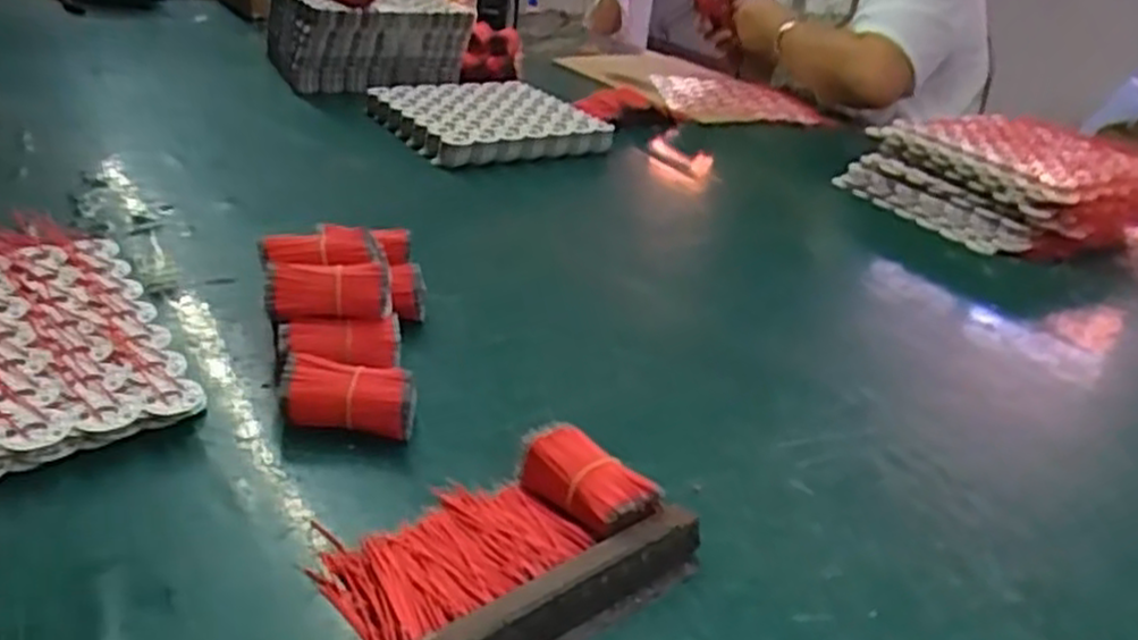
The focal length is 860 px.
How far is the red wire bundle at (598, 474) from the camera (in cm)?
42.2
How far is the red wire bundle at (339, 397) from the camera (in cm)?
46.8
